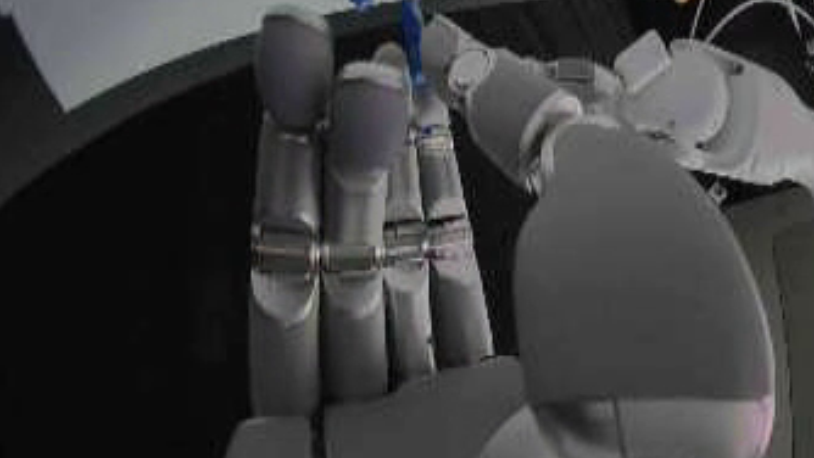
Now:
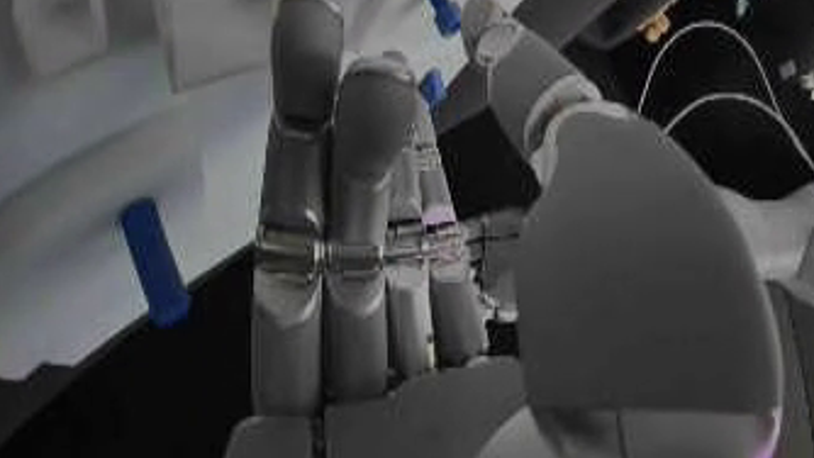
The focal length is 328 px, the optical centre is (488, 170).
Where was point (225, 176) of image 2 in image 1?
out of view
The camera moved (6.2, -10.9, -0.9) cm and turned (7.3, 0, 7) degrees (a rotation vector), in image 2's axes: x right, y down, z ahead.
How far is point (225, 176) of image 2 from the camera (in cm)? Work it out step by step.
Match in image 1: out of view, so can't triangulate
Estimated depth ≈ 14.9 cm
